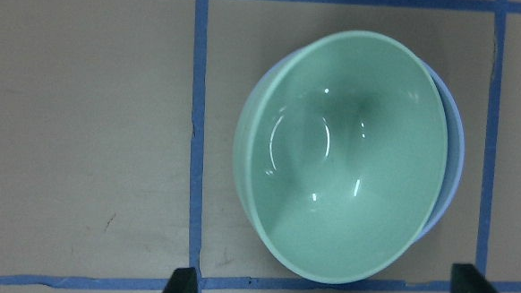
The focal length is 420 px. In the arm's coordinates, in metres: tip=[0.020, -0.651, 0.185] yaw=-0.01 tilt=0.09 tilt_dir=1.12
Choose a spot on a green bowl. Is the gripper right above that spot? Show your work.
Green bowl: at (341, 147)
Where the gripper would land: (298, 194)
Offset right in the picture ≈ 0.036 m
Offset up in the picture ≈ 0.034 m
Picture right, in the arm's axes = (cos(yaw), sin(yaw)) = (cos(-0.01), sin(-0.01)) = (1.000, -0.010)
Picture up, in the arm's axes = (-sin(yaw), cos(yaw)) = (0.010, 1.000)
Move = offset right × picture right + offset up × picture up = 0.036 × (1.000, -0.010) + 0.034 × (0.010, 1.000) = (0.036, 0.034) m
Target = tip + move = (0.020, -0.651) + (0.036, 0.034) = (0.056, -0.617) m
Length of the move = √(0.036² + 0.034²) = 0.050 m
Lined up (within 0.02 m)? 0.050 ≥ 0.02, so no
